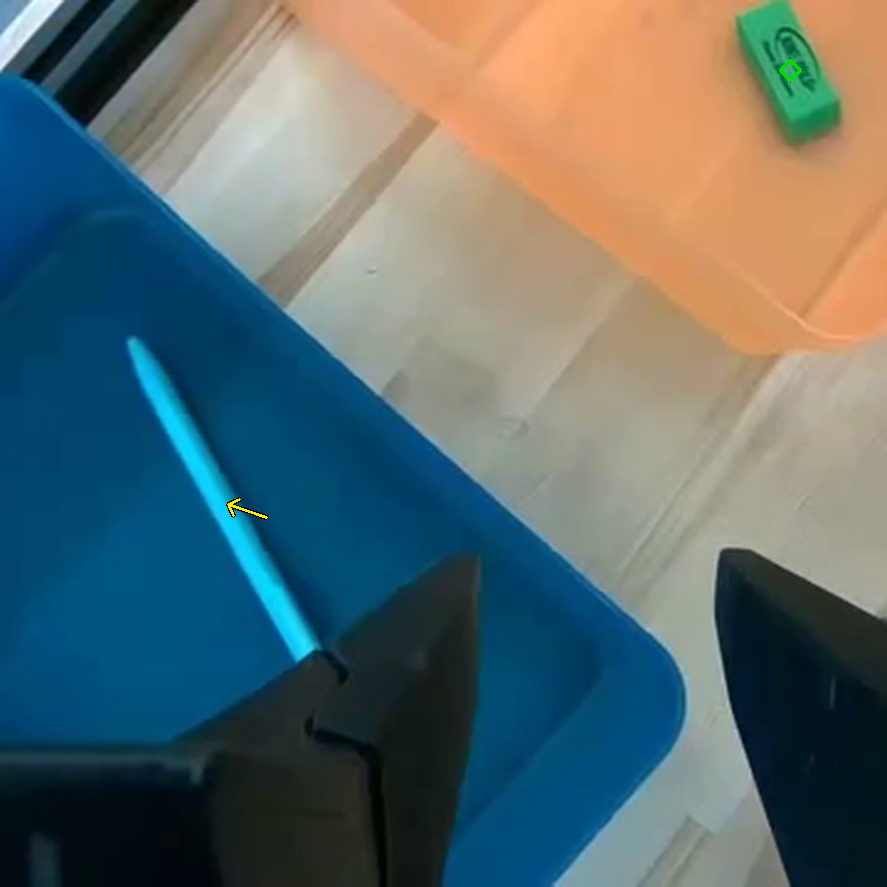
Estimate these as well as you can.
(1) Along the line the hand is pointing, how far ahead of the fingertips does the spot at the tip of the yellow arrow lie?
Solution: Approx. 14.2 cm.
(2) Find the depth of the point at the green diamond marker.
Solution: Approx. 27.7 cm.
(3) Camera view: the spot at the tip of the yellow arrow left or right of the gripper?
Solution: Left.
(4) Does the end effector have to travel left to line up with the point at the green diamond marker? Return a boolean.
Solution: False
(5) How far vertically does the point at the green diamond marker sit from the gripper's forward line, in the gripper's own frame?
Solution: Up by 8.6 cm.
